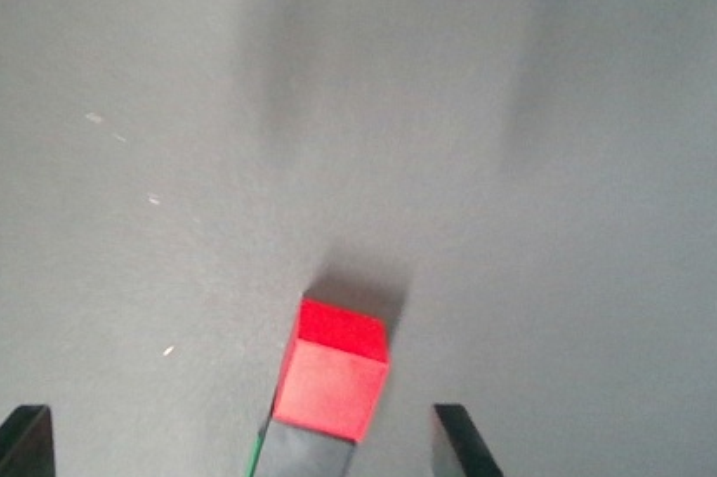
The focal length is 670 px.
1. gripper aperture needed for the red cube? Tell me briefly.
About 3.4cm.
